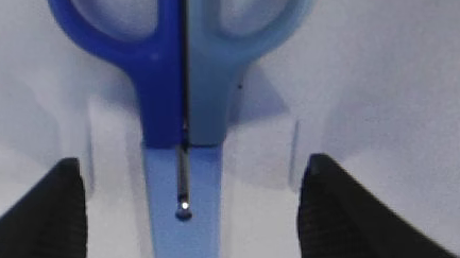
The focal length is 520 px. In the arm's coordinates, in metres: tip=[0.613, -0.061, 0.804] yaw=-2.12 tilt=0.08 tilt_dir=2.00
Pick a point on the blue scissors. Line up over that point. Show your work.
Blue scissors: at (181, 59)
Where the gripper would land: (189, 170)
Gap right in the image: about -0.002 m
Gap up in the image: about 0.029 m
Image right, in the arm's axes = (cos(yaw), sin(yaw)) = (cos(-2.12), sin(-2.12)) = (-0.522, -0.853)
Image up, in the arm's axes = (-sin(yaw), cos(yaw)) = (0.853, -0.522)
Move = gap right * image right + gap up * image up = -0.002 * (-0.522, -0.853) + 0.029 * (0.853, -0.522) = (0.026, -0.013) m
Goal = tip + move = (0.613, -0.061) + (0.026, -0.013) = (0.639, -0.074) m
Length of the move = sqrt(0.026^2 + (-0.013)^2) = 0.029 m
Lined up to begin with (within 0.02 m)? 0.029 >= 0.02, so no
